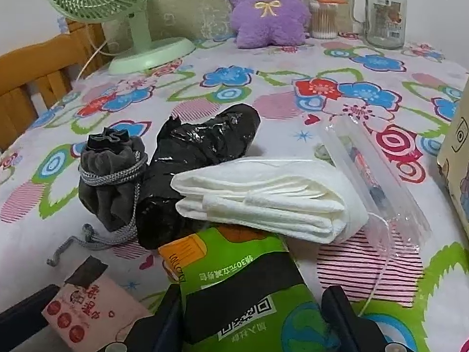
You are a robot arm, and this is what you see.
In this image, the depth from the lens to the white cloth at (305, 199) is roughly 11.3 centimeters.
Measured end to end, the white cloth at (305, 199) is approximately 8.3 centimeters.
